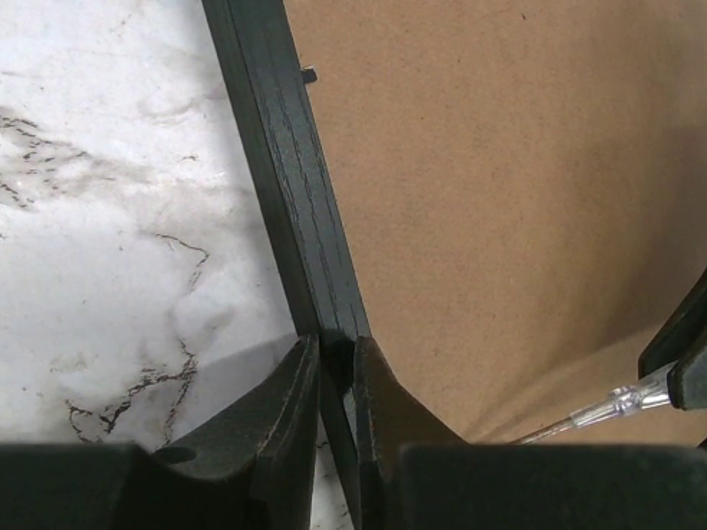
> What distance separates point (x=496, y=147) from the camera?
approximately 0.188 meters
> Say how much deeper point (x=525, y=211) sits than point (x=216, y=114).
approximately 0.046 meters
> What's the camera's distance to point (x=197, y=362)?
approximately 0.144 meters
